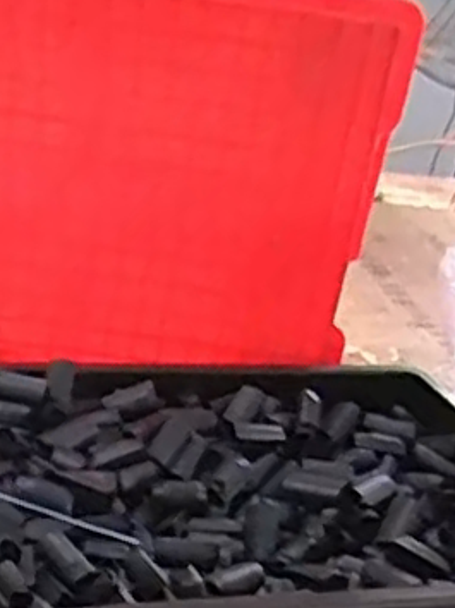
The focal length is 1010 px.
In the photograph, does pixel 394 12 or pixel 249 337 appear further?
pixel 249 337

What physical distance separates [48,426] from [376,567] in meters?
0.20

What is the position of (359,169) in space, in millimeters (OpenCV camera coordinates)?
(81, -83, 650)

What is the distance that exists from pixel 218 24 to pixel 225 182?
96 millimetres

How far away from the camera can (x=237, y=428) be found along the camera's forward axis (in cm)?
60.0

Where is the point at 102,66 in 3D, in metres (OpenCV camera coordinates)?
(-0.078, -0.146, 0.635)

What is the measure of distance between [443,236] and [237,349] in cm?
61.2

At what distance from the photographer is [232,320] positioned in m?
0.70

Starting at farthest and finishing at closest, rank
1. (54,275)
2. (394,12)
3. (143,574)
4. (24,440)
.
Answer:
(54,275) > (394,12) > (24,440) > (143,574)

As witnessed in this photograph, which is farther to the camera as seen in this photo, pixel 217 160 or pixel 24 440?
pixel 217 160

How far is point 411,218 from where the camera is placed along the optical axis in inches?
50.02

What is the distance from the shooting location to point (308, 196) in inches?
25.85

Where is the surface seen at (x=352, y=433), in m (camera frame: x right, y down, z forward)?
(0.078, 0.082, 0.641)

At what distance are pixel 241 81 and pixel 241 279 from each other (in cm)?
13.0

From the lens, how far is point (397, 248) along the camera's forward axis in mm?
1174

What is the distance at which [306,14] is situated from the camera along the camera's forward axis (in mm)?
618

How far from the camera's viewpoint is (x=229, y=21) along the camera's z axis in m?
0.62

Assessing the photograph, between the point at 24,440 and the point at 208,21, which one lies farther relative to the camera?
the point at 208,21

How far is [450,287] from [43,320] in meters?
0.28

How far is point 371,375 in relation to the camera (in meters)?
0.67

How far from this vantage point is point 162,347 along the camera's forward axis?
0.71 meters

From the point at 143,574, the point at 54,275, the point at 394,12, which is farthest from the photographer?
the point at 54,275

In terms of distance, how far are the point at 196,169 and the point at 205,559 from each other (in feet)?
0.88
